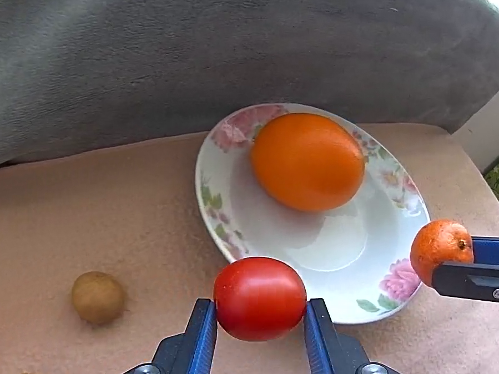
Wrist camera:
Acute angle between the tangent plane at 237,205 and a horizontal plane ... 26°
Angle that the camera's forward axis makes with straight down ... 40°
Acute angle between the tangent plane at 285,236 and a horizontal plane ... 4°
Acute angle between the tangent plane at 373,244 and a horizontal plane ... 25°
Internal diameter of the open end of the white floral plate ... 0.17 meters
